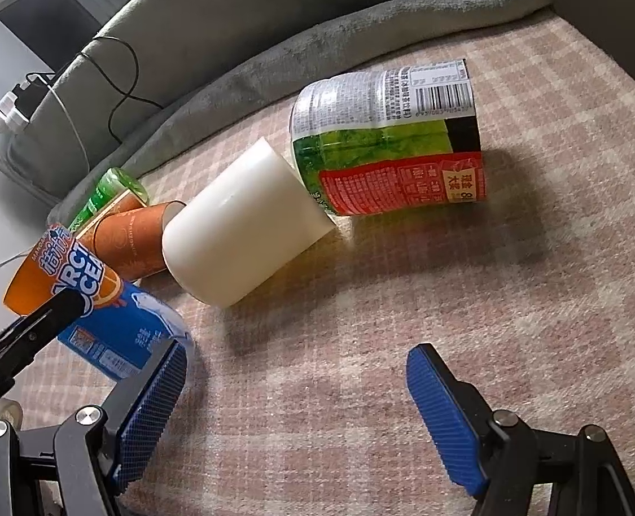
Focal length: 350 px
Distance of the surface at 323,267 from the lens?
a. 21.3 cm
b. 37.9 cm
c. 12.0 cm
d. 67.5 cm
a.
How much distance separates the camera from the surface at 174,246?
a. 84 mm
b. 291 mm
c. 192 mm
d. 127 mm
c.
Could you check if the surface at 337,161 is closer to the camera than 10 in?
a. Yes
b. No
a.
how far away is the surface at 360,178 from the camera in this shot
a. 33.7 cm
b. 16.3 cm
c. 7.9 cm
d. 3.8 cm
b.
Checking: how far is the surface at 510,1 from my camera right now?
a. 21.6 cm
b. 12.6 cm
a.
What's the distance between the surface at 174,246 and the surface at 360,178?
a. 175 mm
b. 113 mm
b.
